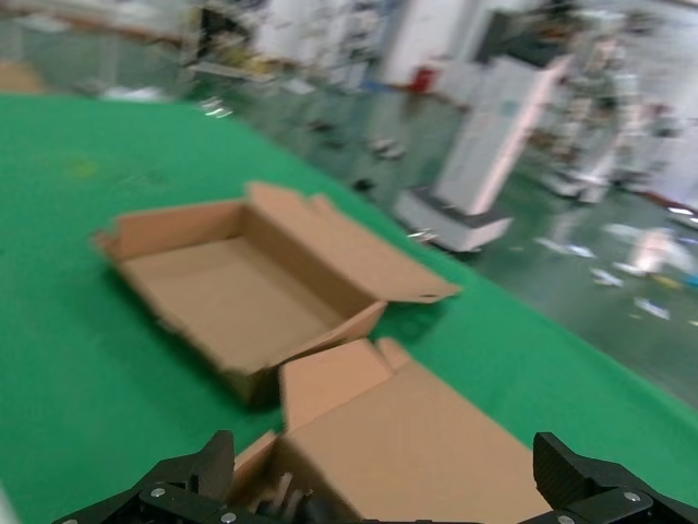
What distance is the spot at (235, 284) from the camera at? (Unit: feet) Number only.
1.7
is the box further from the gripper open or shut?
wide open
What is the range offset of pixel (395, 133) behind the lid at (425, 438)? (Unit: feet) Number only.
15.0
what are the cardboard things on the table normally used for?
they're normally used for packing, storing or shipping things.
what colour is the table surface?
the table surface is green.
